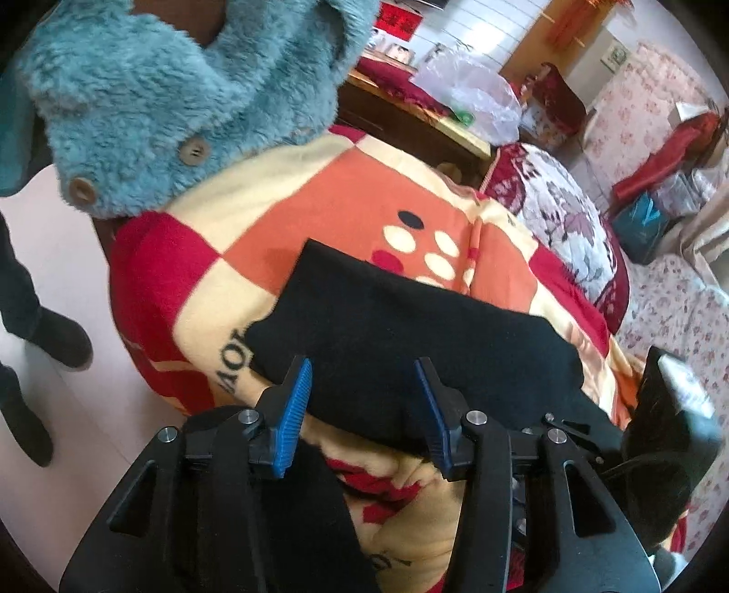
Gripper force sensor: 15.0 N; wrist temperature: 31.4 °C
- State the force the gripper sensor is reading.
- The gripper force sensor reads 15.0 N.
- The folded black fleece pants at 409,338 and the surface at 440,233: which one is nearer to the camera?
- the folded black fleece pants at 409,338
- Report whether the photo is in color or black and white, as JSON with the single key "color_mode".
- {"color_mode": "color"}
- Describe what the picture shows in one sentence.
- A gripper with blue-padded fingers is held over black fabric lying on a colorful checked cover in a cluttered room, with a fluffy teal garment nearby and part of a person at the left edge.
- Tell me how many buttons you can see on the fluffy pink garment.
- The fluffy garment is teal, with two clear buttons.
